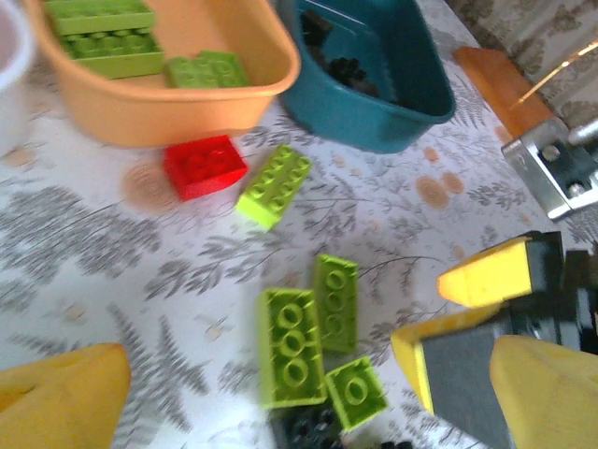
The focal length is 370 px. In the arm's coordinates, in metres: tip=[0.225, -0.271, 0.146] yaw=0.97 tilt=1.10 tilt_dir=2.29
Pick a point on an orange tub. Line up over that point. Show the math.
Orange tub: pixel (167, 104)
Where the gripper would land: (204, 414)
Gap right in the picture: about -0.055 m
Gap up in the picture: about 0.151 m
Picture right, in the arm's axes = (cos(yaw), sin(yaw)) = (cos(0.97), sin(0.97)) = (0.565, 0.825)
Picture up, in the arm's axes = (-sin(yaw), cos(yaw)) = (-0.825, 0.565)
Move = gap right * picture right + gap up * picture up = -0.055 * (0.565, 0.825) + 0.151 * (-0.825, 0.565) = (-0.156, 0.040) m
Target = tip + move = (0.225, -0.271) + (-0.156, 0.040) = (0.069, -0.231) m
Length of the move = sqrt((-0.156)^2 + 0.040^2) = 0.161 m
Lined up before the move (within 0.02 m)? 0.161 >= 0.02, so no
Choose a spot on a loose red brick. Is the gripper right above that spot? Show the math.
Loose red brick: pixel (205, 166)
Where the gripper would land: (204, 414)
Gap right in the picture: about -0.025 m
Gap up in the picture: about 0.144 m
Picture right, in the arm's axes = (cos(yaw), sin(yaw)) = (cos(0.97), sin(0.97)) = (0.565, 0.825)
Picture up, in the arm's axes = (-sin(yaw), cos(yaw)) = (-0.825, 0.565)
Move = gap right * picture right + gap up * picture up = -0.025 * (0.565, 0.825) + 0.144 * (-0.825, 0.565) = (-0.133, 0.061) m
Target = tip + move = (0.225, -0.271) + (-0.133, 0.061) = (0.092, -0.210) m
Length of the move = sqrt((-0.133)^2 + 0.061^2) = 0.146 m
Lined up (within 0.02 m)? 0.146 >= 0.02, so no
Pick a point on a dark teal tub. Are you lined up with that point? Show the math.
Dark teal tub: pixel (374, 122)
Where the gripper would land: (204, 414)
Gap right in the picture: about 0.102 m
Gap up in the picture: about 0.219 m
Picture right, in the arm's axes = (cos(yaw), sin(yaw)) = (cos(0.97), sin(0.97)) = (0.565, 0.825)
Picture up, in the arm's axes = (-sin(yaw), cos(yaw)) = (-0.825, 0.565)
Move = gap right * picture right + gap up * picture up = 0.102 * (0.565, 0.825) + 0.219 * (-0.825, 0.565) = (-0.123, 0.208) m
Target = tip + move = (0.225, -0.271) + (-0.123, 0.208) = (0.102, -0.063) m
Length of the move = sqrt((-0.123)^2 + 0.208^2) = 0.242 m
Lined up (within 0.02 m)? 0.242 >= 0.02, so no
